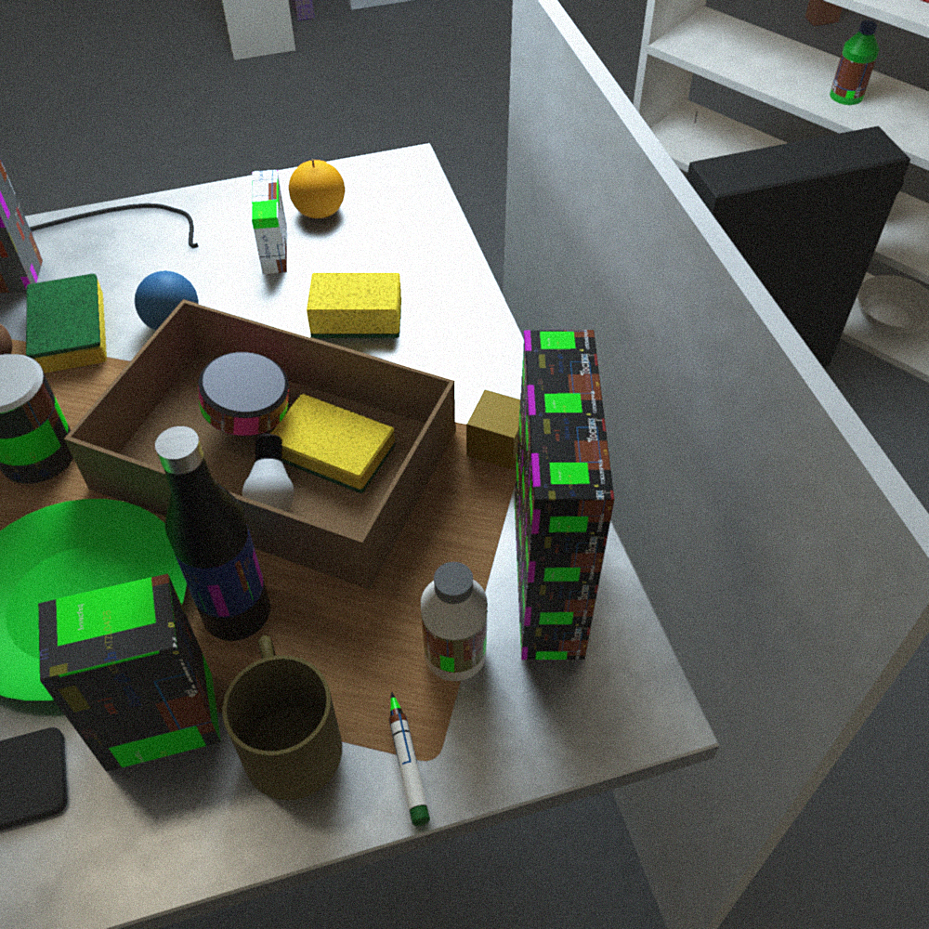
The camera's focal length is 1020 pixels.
**Question:** Give me the depth of the box @ (128, 672).
**Answer:** 700 mm.

**Question:** Tell me the distance from the camera to the bottle @ (211, 541).
**Answer:** 763 mm.

**Question:** How far away from the viewer does the point at (245, 770) sit?
**Answer:** 779 mm.

**Question:** From the camera's point of view, which is nearer: the point at (412, 243) or the point at (569, 485)?
**Answer:** The point at (569, 485).

**Question:** What depth would a depth sensor at the camera report for the sponge @ (66, 323)?
**Answer:** 1077 mm.

**Question:** Please determine whether the point at (752, 503) is closer to the camera than the point at (169, 665).
**Answer:** No.

**Question:** Checking: how far is the point at (316, 149) from my camera right now?
**Answer:** 2764 mm.

